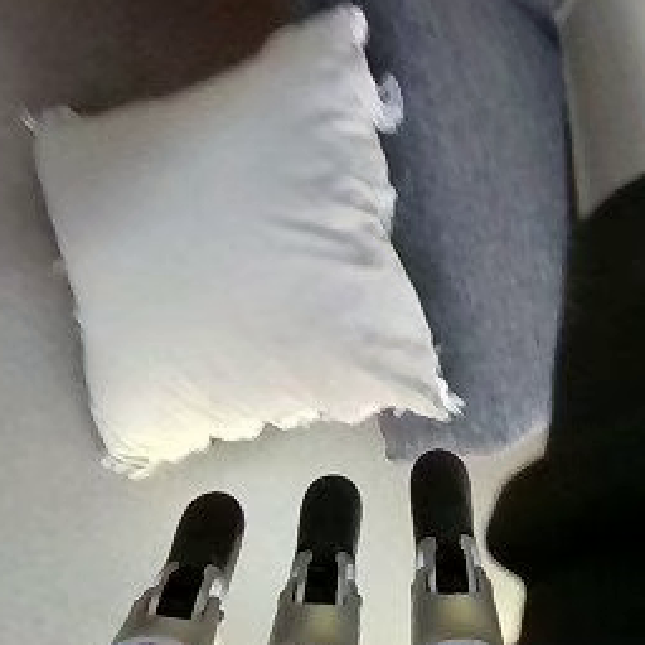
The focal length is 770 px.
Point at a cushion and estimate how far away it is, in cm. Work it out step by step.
Location: (248, 301)
Opposite edges: (200, 84), (280, 427)
Apparent span = √((280 − 200)² + (427 − 84)²) = 352 px
True span ≈ 33.2 cm
Distance = focal length × true span ÷ apparent span = 770 × 33.2 ÷ 352 = 72.6 cm
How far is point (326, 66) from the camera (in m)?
0.687
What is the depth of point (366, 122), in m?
0.695
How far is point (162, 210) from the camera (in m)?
0.700
